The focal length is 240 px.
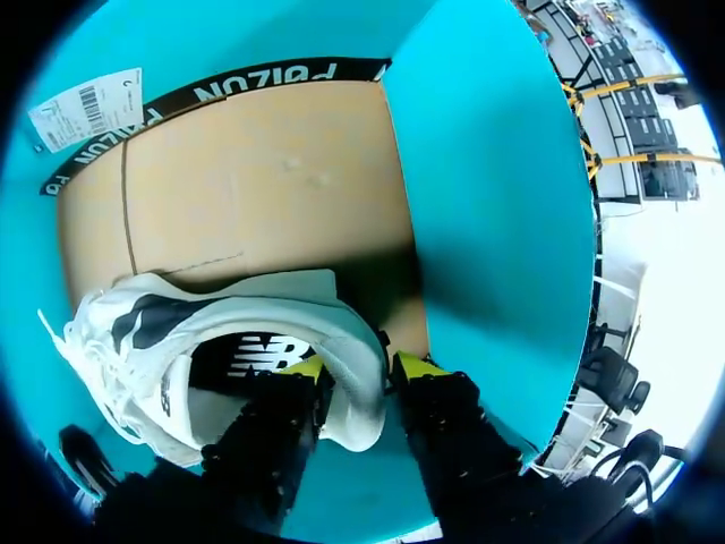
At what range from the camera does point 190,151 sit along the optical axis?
0.465ft

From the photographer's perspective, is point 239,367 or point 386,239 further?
point 386,239

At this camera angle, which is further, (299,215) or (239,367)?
(299,215)

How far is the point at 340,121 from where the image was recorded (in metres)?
0.171

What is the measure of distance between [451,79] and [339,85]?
111mm

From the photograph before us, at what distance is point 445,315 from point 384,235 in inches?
3.17

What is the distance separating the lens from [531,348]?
0.095m

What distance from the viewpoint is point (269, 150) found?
0.161m

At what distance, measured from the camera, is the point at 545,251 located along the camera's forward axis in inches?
3.17

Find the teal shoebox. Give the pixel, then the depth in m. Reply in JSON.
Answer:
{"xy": [486, 192], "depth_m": 0.108}

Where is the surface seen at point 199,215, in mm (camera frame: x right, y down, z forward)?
(-129, -40, 154)

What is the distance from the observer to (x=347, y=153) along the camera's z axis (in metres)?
0.177

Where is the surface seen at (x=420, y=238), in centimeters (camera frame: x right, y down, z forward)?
(4.5, -2.3, 18.8)

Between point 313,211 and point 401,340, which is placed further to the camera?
point 401,340

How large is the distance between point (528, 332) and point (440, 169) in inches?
4.35

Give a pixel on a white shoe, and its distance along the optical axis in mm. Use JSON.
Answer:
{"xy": [214, 351], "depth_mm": 130}

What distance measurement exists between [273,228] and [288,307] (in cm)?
9.6

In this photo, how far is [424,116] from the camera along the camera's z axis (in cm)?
13.6

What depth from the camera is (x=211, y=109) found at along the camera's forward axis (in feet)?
0.458
